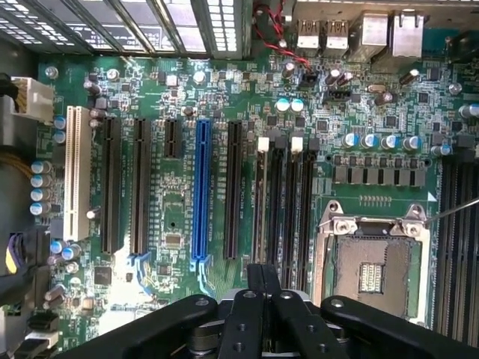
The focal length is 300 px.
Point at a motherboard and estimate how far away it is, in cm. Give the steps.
Location: (197, 170)
Edge pixels: (35, 203), (441, 178)
Apparent size = √((441 − 35)² + (203 − 178)²) = 407 px
Real size ≈ 27.1 cm
Distance = focal length × real size / apparent size = 300 × 27.1 / 407 = 20.0 cm
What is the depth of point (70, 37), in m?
0.175
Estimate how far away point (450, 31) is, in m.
0.182
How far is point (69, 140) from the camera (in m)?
0.184
